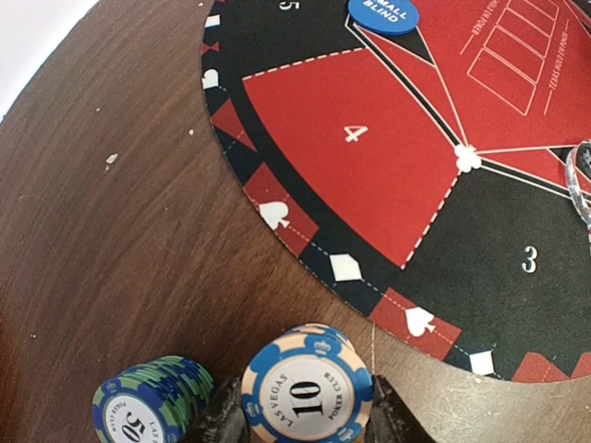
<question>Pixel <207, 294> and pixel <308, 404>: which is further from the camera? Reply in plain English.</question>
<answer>Pixel <207, 294> is farther.</answer>
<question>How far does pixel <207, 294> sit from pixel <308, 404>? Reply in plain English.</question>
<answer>Estimated: 7.9cm.</answer>
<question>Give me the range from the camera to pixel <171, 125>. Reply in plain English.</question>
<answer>I'd say 16.3cm.</answer>
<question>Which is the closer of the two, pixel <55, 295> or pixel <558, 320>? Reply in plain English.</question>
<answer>Going with pixel <558, 320>.</answer>
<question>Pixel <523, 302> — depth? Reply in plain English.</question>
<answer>About 12.9cm.</answer>
